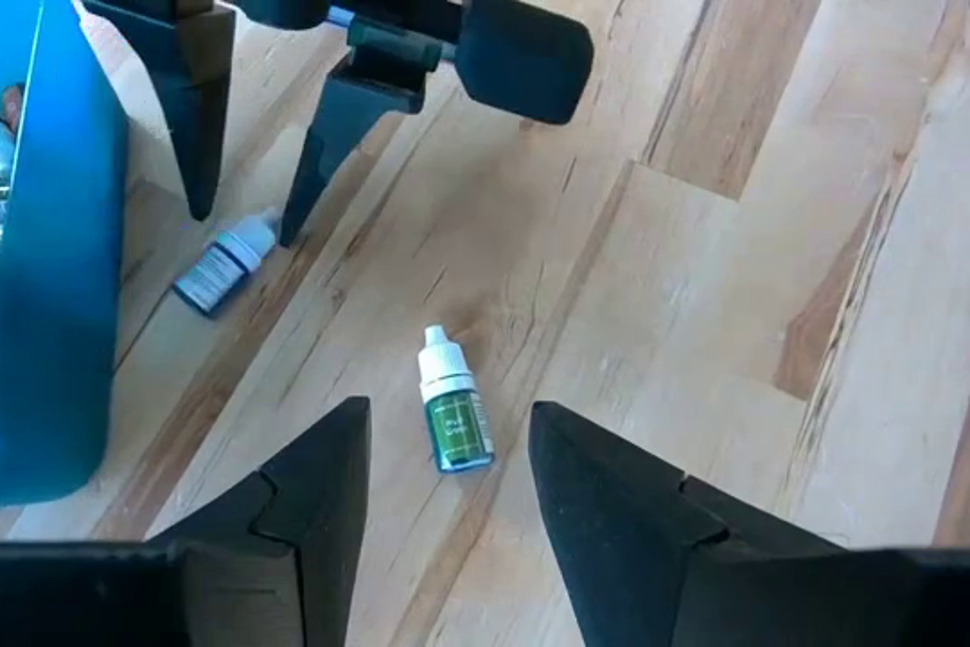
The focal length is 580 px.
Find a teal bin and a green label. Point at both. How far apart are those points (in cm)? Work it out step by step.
Teal bin: at (65, 270), depth ≈ 18.3 cm
Green label: at (453, 408), depth ≈ 18.4 cm
Gap in the image plane ≈ 13.1 cm
Depth gap = 18.4 − 18.3 = 0.1 cm
Straight-line distance = √(gap in the image plane² + depth gap²) = √(13.1² + 0.1²) = 13.1 cm
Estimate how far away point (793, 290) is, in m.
0.206
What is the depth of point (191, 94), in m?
0.187
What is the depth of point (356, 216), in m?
0.229
